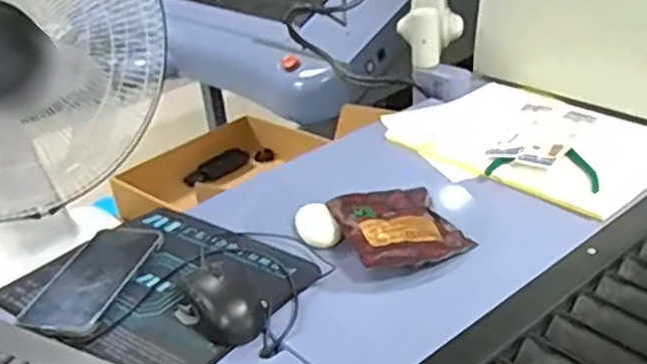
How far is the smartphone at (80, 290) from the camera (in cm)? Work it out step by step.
Opposite edges: (144, 228), (45, 335)
Actual size across the view ≈ 13.9 cm
Size in the image = √((144 - 45)² + (335 - 228)²) = 146 px
Focal length ≈ 680 px
Depth = focal length × actual size / size in the image = 680 × 13.9 / 146 = 64.7 cm
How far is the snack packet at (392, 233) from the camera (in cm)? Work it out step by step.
Opposite edges: (326, 203), (477, 244)
Actual size across the view ≈ 16.9 cm
Size in the image = √((477 - 326)² + (244 - 203)²) = 156 px
Depth = focal length × actual size / size in the image = 680 × 16.9 / 156 = 73.7 cm
